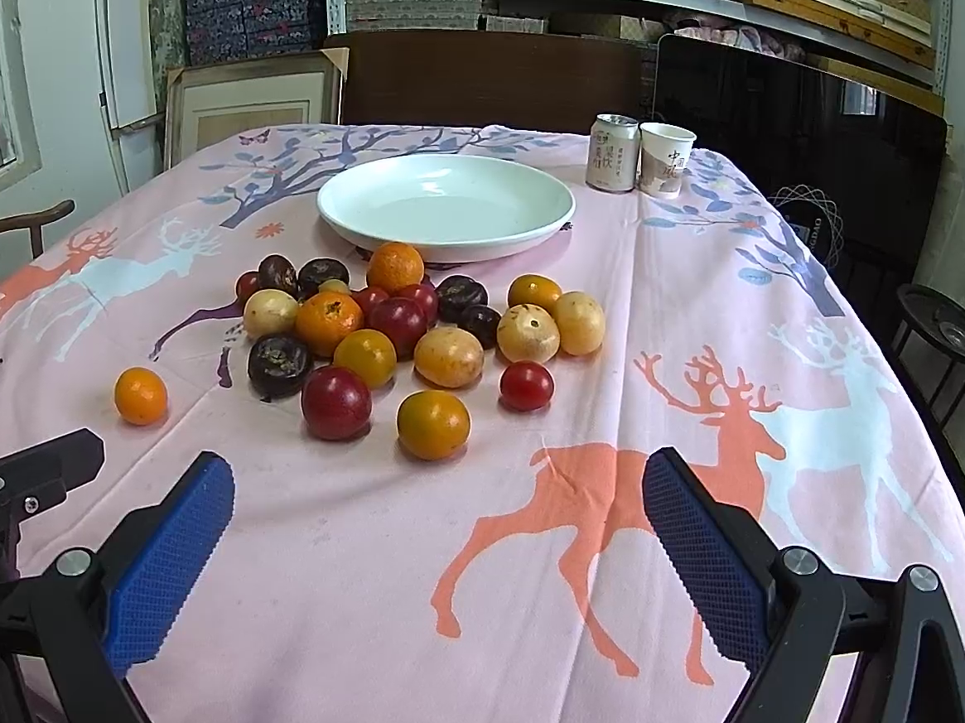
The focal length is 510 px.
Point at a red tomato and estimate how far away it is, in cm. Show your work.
Pixel: (527, 383)
Endpoints: (499, 386), (553, 386)
Apparent span = 553 − 499 = 54 px
True span ≈ 3.1 cm
Depth = focal length × true span / apparent span = 510 × 3.1 / 54 = 29.3 cm
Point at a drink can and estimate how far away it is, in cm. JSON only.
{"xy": [614, 137], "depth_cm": 56.5}
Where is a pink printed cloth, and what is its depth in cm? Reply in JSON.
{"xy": [384, 645], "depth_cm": 17.4}
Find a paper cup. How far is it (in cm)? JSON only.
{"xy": [665, 144], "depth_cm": 54.4}
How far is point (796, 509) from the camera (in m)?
0.218
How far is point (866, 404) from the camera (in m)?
0.268
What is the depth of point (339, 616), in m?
0.185
